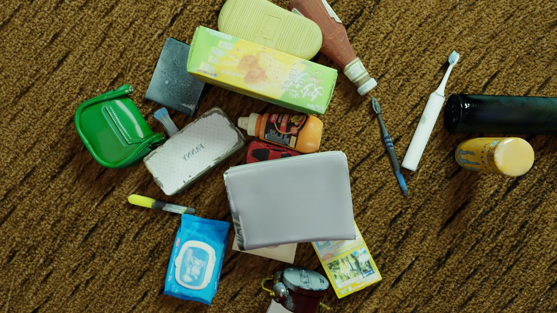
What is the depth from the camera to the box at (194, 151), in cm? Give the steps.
Edges: (154, 179), (233, 123)
True size across the line of sight ≈ 17.1 cm
Size in pixels = √((233 − 154)² + (179 − 123)²) = 97 px
Focal length ≈ 400 px
Distance from the camera = focal length × true size / size in pixels = 400 × 17.1 / 97 = 70.5 cm
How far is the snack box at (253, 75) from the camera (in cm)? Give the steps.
Edges: (189, 49), (332, 95)
True size across the line of sight ≈ 23.8 cm
Size in pixels = √((332 − 189)² + (95 − 49)²) = 150 px
Distance from the camera = focal length × true size / size in pixels = 400 × 23.8 / 150 = 63.5 cm
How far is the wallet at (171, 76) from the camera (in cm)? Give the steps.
Edges: (188, 45), (165, 107)
True size across the line of sight ≈ 11.8 cm
Size in pixels = √((188 − 165)² + (107 − 45)²) = 66 px
Distance from the camera = focal length × true size / size in pixels = 400 × 11.8 / 66 = 71.5 cm
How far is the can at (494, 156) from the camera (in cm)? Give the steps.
Edges: (455, 156), (534, 156)
True size across the line of sight ≈ 12.8 cm
Size in pixels = 534 − 455 = 79 px
Distance from the camera = focal length × true size / size in pixels = 400 × 12.8 / 79 = 64.8 cm
